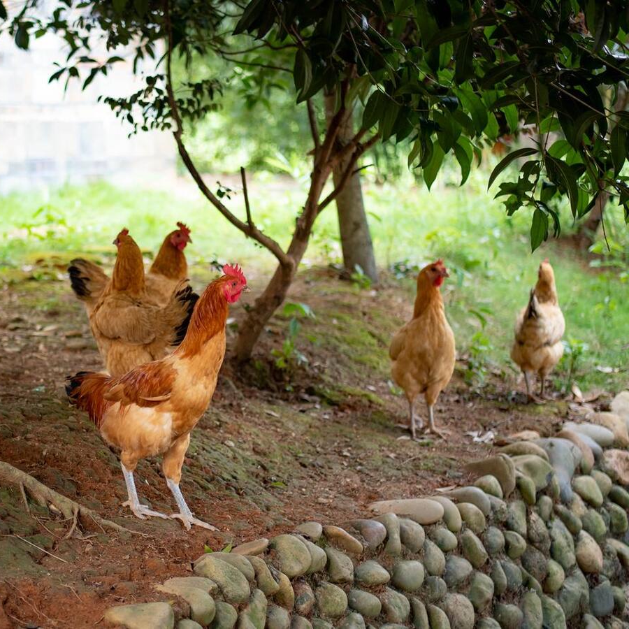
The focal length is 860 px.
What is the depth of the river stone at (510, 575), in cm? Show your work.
Edges: (506, 559), (515, 591)
True span ≈ 19.7 cm
Span in the image = √((515 − 506)² + (591 − 559)²) = 33 px
Distance = focal length × true span ÷ span in the image = 860 × 19.7 ÷ 33 = 513.4 cm
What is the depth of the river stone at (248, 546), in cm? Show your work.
Edges: (232, 552), (269, 542)
True span ≈ 17.1 cm
Span in the image = √((269 − 232)² + (552 − 542)²) = 38 px
Distance = focal length × true span ÷ span in the image = 860 × 17.1 ÷ 38 = 387.0 cm
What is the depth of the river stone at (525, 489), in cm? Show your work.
Edges: (518, 472), (533, 505)
True span ≈ 23.1 cm
Span in the image = √((533 − 518)² + (505 − 472)²) = 36 px
Distance = focal length × true span ÷ span in the image = 860 × 23.1 ÷ 36 = 551.8 cm
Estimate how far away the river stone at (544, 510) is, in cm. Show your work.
Edges: (544, 495), (544, 521)
True span ≈ 17.4 cm
Span in the image = 521 − 495 = 26 px
Distance = focal length × true span ÷ span in the image = 860 × 17.4 ÷ 26 = 575.5 cm
